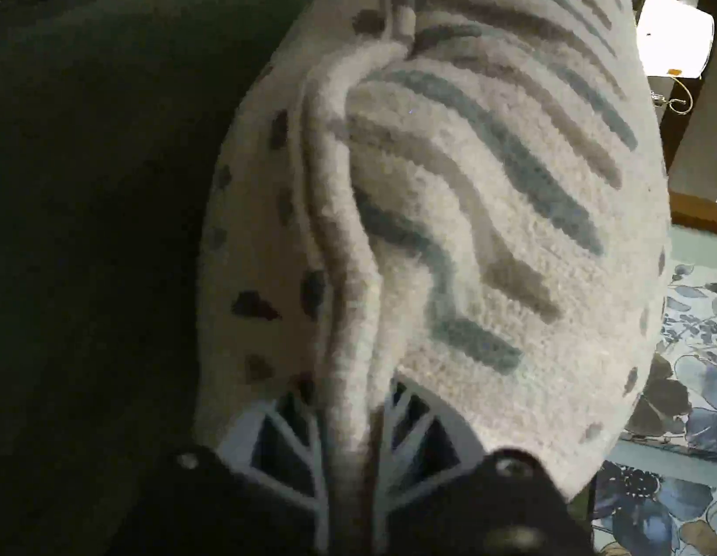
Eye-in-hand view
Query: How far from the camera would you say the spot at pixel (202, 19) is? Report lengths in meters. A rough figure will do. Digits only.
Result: 0.23
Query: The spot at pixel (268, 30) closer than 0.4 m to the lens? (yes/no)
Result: yes
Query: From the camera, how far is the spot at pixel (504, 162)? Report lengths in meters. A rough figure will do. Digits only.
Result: 0.10
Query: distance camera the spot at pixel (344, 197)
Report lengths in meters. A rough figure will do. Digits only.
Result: 0.09
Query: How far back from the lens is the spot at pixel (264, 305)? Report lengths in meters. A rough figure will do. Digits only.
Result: 0.10
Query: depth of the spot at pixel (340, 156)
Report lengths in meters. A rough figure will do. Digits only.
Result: 0.10
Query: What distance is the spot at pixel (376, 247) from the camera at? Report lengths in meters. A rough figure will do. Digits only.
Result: 0.10
